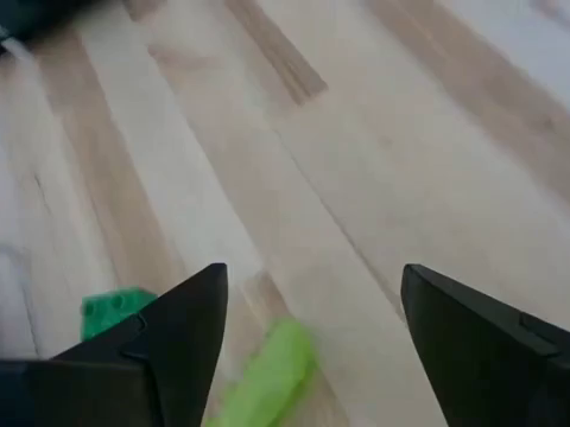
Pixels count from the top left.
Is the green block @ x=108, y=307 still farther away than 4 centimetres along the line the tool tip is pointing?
yes
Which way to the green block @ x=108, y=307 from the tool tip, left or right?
Relative to the end effector, the green block @ x=108, y=307 falls on the left.
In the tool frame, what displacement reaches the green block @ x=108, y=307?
The fingertips will meet the green block @ x=108, y=307 after a gripper-frame move of 9.8 centimetres to the left, 5.3 centimetres down and 6.8 centimetres forward.
